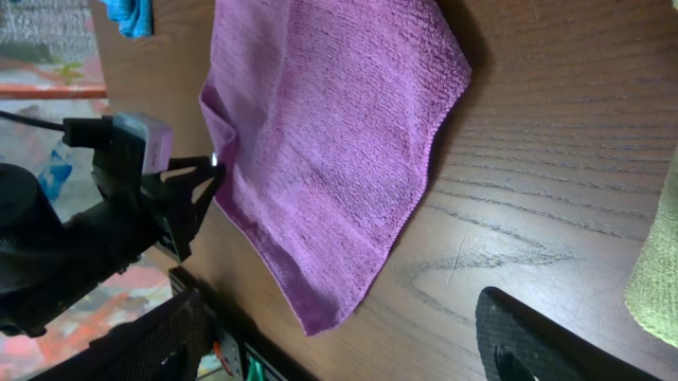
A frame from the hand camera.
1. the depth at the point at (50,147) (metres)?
0.985 metres.
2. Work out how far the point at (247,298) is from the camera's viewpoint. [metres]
0.452 metres.
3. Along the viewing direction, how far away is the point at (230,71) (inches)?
14.1 inches.
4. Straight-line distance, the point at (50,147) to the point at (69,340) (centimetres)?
62.2 centimetres.
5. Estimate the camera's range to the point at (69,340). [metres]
1.101 metres.
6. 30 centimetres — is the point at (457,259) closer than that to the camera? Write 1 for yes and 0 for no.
1
